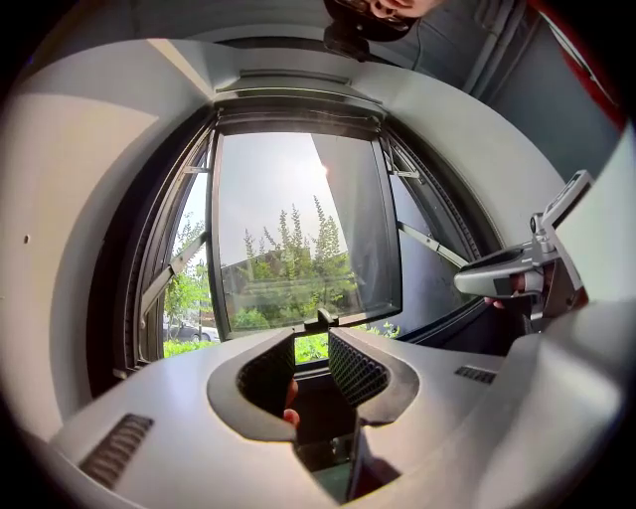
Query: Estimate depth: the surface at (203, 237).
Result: 0.385 metres
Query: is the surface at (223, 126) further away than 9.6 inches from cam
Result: Yes
